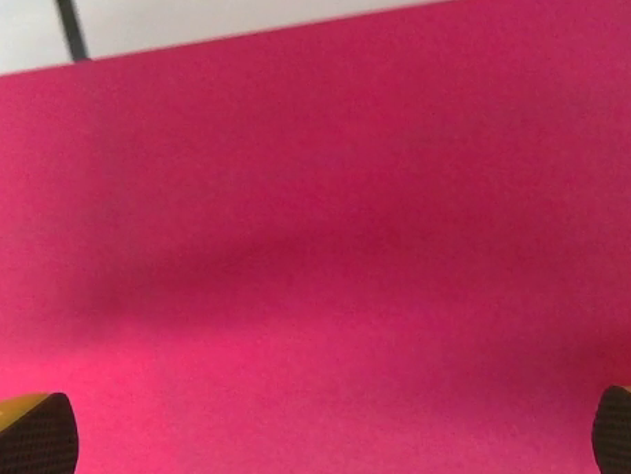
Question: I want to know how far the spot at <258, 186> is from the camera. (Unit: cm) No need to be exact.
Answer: 11

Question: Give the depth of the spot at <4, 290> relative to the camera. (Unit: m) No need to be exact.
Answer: 0.12

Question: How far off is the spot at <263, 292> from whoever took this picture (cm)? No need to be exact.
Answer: 11

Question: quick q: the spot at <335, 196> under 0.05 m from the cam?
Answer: no

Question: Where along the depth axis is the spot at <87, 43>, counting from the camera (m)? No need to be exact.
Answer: 0.11

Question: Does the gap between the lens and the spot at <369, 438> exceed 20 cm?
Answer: no

